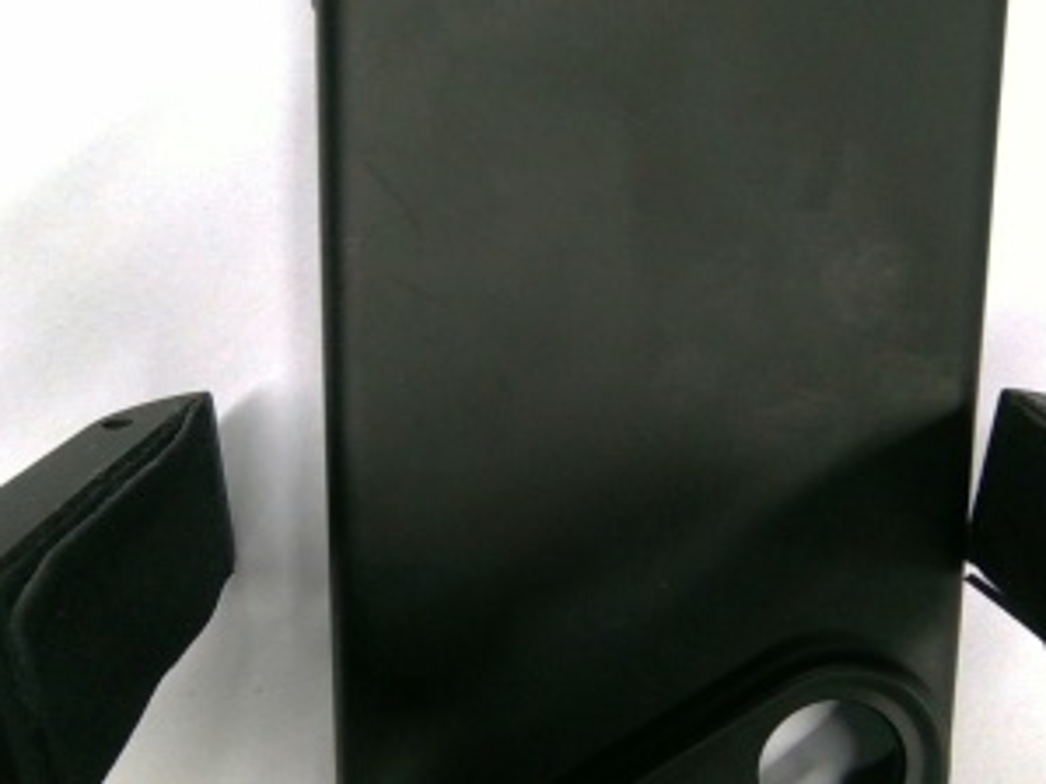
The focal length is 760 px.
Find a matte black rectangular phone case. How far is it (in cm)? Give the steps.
Position in the image: (659, 201)
Opposite edges: (330, 420), (970, 420)
Size in pixels = 970 - 330 = 640 px
Physical size ~ 7.0 cm
Depth = focal length * physical size / size in pixels = 760 * 7.0 / 640 = 8.3 cm
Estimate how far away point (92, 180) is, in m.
0.090
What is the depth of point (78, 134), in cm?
9.0
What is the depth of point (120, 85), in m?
0.089
